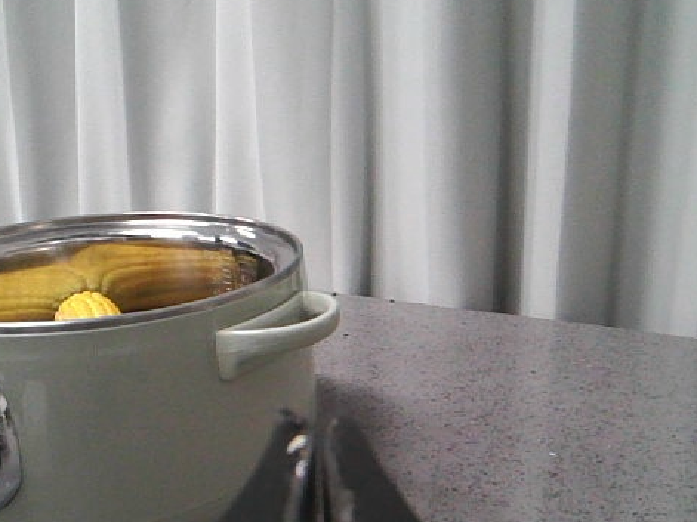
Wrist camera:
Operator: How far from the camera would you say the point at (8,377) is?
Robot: Approximately 12.3 inches.
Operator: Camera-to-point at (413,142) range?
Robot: Approximately 29.1 inches.
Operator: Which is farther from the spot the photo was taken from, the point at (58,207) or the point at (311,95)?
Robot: The point at (58,207).
